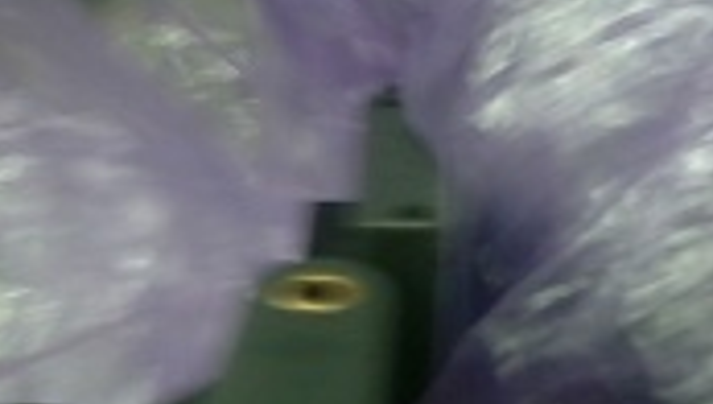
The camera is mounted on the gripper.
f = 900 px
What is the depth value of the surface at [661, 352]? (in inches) That's 2.7 inches.
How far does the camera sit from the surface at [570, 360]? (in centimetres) That's 7.4 centimetres.
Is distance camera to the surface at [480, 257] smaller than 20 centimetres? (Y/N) Y
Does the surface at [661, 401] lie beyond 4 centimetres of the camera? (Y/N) Y
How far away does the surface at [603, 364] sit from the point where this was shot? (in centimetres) Around 7.2 centimetres.
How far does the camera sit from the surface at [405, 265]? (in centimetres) The surface at [405, 265] sits about 8.4 centimetres away.
